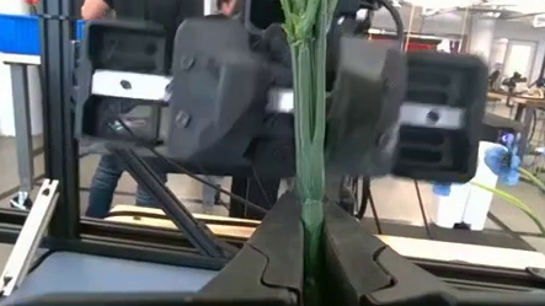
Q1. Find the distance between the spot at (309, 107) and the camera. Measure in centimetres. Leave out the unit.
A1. 10.2

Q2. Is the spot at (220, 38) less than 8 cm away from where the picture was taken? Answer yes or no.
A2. no

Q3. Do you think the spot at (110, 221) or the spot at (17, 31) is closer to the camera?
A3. spot at (110, 221)

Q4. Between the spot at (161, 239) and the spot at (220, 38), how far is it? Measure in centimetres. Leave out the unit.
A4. 49.3

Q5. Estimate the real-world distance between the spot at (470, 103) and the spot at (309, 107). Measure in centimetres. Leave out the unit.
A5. 12.0

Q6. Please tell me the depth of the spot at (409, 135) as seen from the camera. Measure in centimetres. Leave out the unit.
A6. 19.0

